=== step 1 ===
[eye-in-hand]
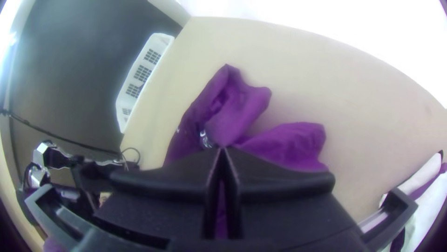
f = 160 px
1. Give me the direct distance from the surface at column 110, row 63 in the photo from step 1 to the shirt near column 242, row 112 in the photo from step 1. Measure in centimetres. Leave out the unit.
131.9
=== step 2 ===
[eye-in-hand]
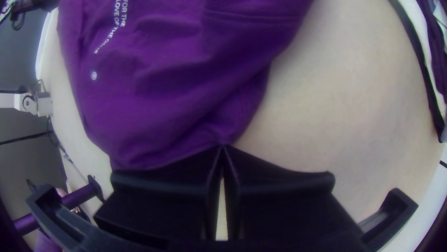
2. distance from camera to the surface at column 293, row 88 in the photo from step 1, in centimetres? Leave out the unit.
30.4
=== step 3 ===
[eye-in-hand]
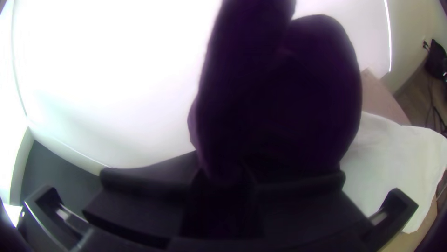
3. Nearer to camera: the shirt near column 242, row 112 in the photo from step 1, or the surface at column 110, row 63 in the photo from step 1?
shirt near column 242, row 112 in the photo from step 1
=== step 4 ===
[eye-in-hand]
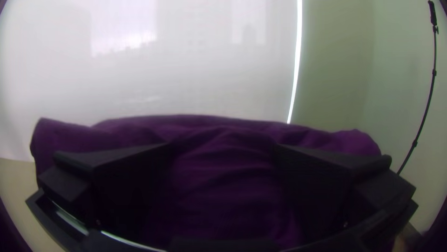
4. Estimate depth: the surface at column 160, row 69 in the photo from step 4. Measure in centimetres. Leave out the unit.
39.2
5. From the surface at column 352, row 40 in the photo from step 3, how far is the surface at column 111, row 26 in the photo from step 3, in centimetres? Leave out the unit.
73.3
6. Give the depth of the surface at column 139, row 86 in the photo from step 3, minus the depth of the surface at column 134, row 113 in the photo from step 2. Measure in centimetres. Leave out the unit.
34.0
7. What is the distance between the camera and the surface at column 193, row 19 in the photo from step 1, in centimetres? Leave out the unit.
64.0
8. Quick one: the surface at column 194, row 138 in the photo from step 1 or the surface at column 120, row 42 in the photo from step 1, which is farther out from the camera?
surface at column 120, row 42 in the photo from step 1
